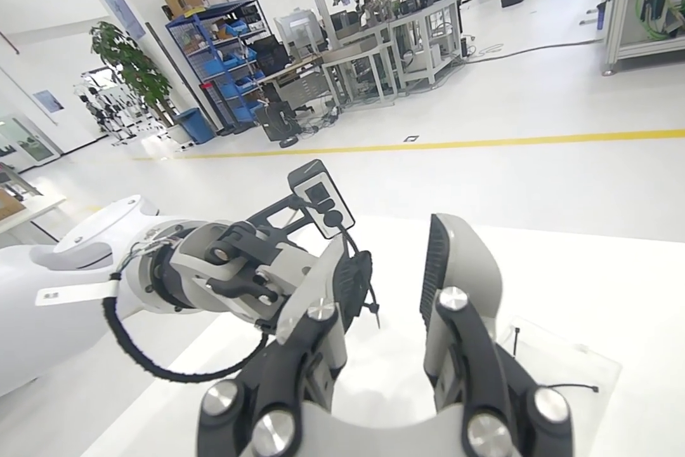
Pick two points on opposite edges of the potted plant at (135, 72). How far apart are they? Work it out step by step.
Actual size ≈ 52.8 cm
Edge pixels: (125, 83), (150, 58)
Apparent size = √((150 - 125)² + (83 - 58)²) = 35 px
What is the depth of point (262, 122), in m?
3.690
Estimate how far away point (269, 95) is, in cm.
367.7
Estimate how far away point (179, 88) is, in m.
4.262
